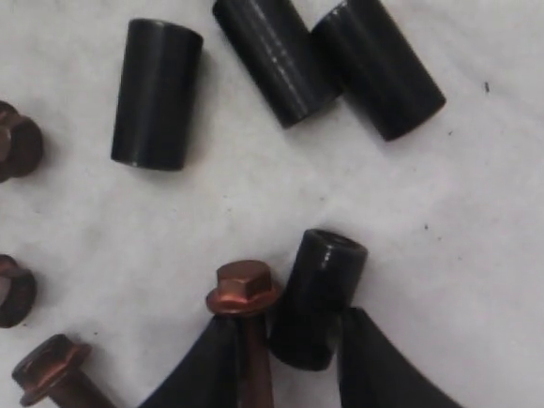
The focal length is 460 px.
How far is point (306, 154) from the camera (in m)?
0.12
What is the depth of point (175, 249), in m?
0.12
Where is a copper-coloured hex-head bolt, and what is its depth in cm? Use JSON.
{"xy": [11, 136], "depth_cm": 10.8}
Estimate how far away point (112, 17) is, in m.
0.11
